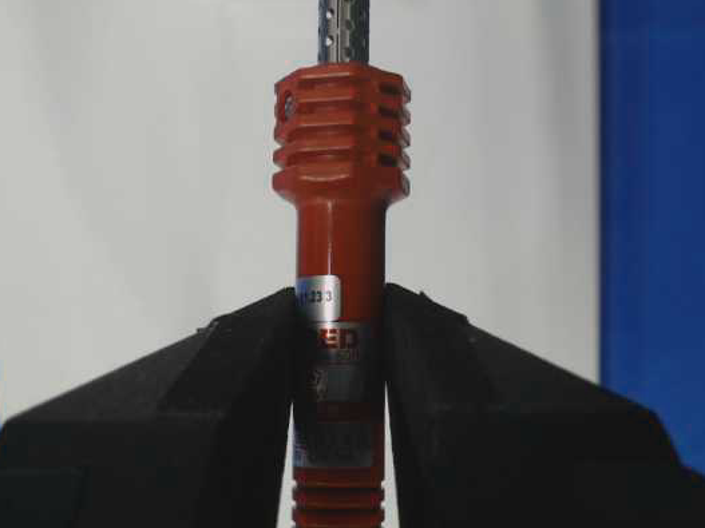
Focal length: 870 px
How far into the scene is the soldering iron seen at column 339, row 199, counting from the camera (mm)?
153 millimeters
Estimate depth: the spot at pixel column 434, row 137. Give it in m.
0.321 meters
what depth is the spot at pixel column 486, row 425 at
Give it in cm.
8.4 centimeters
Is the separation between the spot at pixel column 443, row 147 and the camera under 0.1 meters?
No
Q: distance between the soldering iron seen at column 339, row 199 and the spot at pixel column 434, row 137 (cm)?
17.4 centimeters
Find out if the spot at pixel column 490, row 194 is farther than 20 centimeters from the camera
Yes
